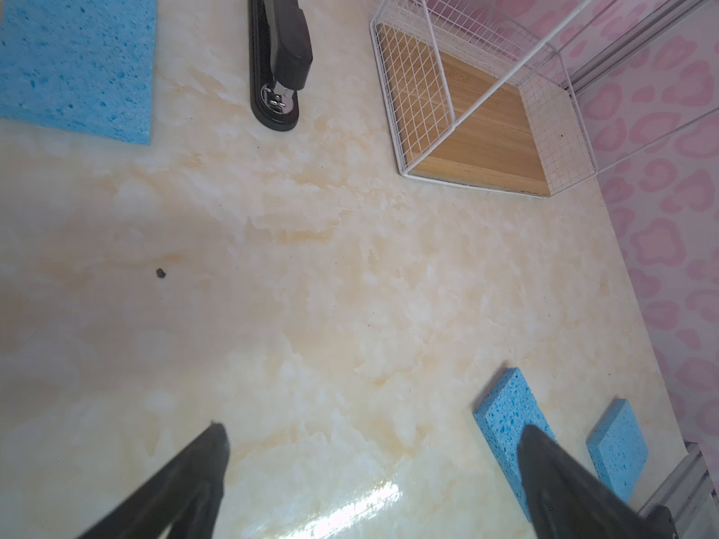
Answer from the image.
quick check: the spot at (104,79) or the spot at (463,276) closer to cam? the spot at (104,79)
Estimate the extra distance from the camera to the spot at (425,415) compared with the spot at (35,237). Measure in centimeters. 9 centimeters
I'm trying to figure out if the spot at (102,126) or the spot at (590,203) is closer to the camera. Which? the spot at (102,126)
